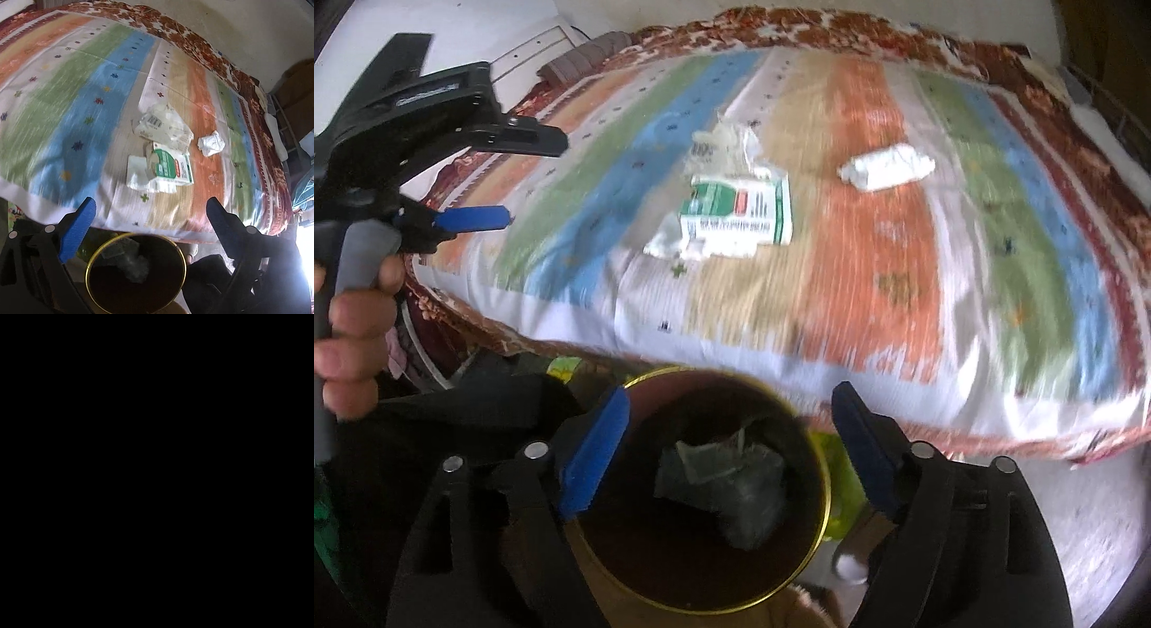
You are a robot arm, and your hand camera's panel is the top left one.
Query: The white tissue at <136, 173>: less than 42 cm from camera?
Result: Yes.
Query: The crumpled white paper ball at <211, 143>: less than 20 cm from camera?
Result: No.
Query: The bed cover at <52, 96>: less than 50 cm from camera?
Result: Yes.
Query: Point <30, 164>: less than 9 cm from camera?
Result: No.
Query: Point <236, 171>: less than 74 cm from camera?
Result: Yes.
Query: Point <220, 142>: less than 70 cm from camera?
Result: Yes.
